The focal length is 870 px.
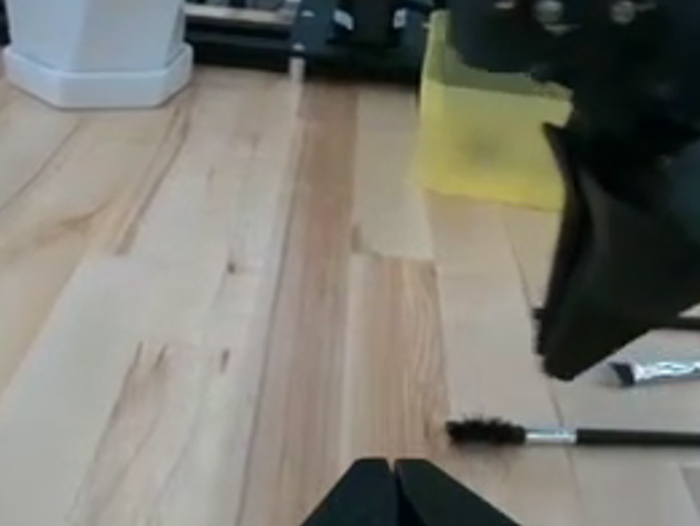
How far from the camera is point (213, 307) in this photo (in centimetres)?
40.0

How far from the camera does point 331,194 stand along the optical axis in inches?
20.46

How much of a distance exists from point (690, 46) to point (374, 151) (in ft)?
1.165

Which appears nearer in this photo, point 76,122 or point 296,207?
point 296,207

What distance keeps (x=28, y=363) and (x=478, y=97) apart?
0.286 meters

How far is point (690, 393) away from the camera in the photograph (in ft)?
1.247

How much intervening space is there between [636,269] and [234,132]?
373 mm

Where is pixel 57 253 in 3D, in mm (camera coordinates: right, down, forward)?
(-145, -4, 427)

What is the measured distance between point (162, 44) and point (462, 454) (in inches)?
15.69

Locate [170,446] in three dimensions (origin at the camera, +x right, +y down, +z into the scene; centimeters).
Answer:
(-6.6, 6.8, 31.3)

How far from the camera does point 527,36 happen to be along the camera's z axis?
0.234m

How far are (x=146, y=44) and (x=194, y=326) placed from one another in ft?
0.946

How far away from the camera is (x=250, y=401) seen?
34.2cm

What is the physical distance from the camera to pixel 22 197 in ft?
1.562

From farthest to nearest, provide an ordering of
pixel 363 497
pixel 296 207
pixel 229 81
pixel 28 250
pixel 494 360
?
1. pixel 229 81
2. pixel 296 207
3. pixel 28 250
4. pixel 494 360
5. pixel 363 497

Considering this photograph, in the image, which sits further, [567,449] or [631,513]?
[567,449]

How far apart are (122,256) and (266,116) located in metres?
0.221

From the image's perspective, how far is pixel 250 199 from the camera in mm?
502

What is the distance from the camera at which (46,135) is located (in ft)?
1.820

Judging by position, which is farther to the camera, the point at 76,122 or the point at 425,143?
the point at 76,122

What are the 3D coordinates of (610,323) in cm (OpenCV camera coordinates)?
(8.3, 2.0, 28.1)

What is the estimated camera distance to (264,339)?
0.381 metres

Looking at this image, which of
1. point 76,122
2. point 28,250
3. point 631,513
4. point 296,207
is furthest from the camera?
point 76,122
